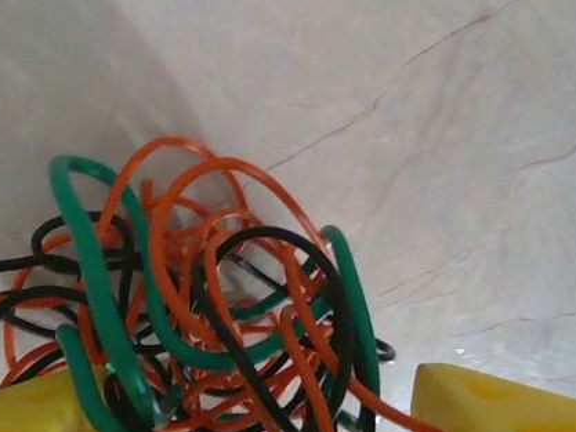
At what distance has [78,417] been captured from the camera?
0.250 ft

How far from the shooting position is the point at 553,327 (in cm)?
18.2

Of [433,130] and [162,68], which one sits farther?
[433,130]

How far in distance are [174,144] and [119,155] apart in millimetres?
11

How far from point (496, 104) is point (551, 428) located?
0.092 m

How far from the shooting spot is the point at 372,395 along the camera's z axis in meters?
0.088

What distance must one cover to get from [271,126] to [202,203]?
0.023 meters

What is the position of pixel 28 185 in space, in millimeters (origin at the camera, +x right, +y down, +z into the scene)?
(-50, -6, 101)

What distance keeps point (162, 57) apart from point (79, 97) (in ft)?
0.058

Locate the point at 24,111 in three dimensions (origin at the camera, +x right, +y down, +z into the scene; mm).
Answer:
(-49, -19, 96)

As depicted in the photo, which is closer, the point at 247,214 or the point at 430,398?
the point at 430,398

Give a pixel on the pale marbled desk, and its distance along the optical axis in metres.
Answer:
(486, 62), 0.137 metres

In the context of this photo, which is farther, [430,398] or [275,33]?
[275,33]

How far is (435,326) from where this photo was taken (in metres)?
0.159

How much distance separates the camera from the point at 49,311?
0.359 ft

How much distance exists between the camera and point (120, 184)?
10.1 cm

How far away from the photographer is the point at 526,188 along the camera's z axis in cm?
15.7

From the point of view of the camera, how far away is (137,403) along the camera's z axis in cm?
7.4
